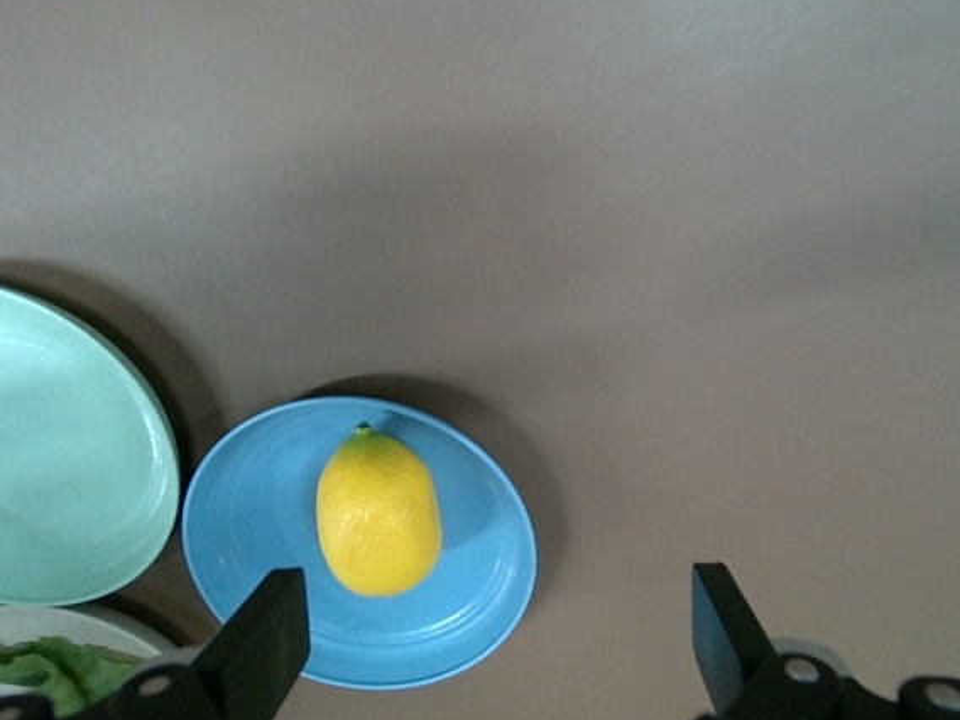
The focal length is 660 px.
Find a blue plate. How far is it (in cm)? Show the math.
Position in the image: (249, 506)
Opposite edges: (218, 444), (506, 637)
Apparent span = √((506 - 218)² + (637 - 444)²) = 347 px
Actual span ≈ 19.6 cm
Distance = focal length · actual span / apparent span = 660 · 19.6 / 347 = 37.3 cm
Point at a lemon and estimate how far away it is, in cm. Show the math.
Position in the image: (377, 506)
Opposite edges: (368, 426), (387, 595)
Apparent span = √((387 - 368)² + (595 - 426)²) = 170 px
Actual span ≈ 8.7 cm
Distance = focal length · actual span / apparent span = 660 · 8.7 / 170 = 33.8 cm
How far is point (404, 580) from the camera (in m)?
0.333
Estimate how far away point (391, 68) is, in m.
0.305
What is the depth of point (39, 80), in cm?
30.9
